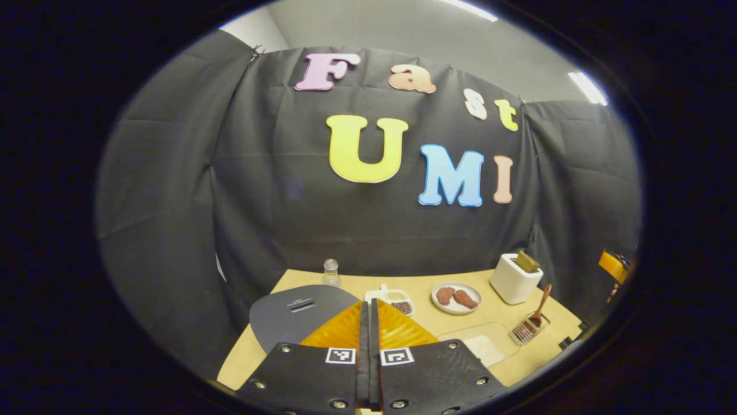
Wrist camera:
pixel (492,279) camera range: 0.672 m
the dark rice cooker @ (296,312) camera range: 0.268 m
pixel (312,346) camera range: 0.076 m
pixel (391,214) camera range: 0.829 m
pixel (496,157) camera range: 0.861 m
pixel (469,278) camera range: 0.775 m
